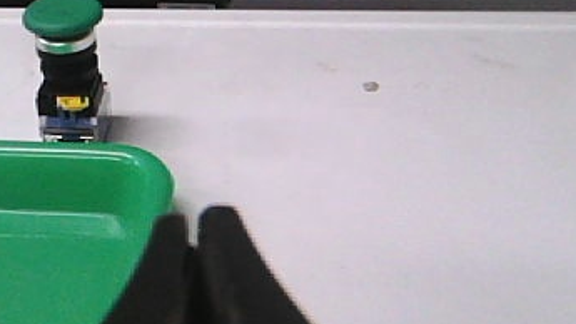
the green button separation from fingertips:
0.282 m
